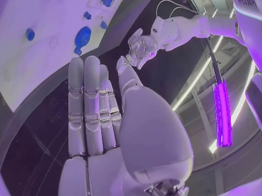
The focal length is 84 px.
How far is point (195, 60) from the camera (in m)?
1.112
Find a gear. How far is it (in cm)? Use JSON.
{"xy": [82, 36], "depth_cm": 19.2}
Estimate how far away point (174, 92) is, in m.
1.256
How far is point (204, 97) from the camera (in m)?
2.322
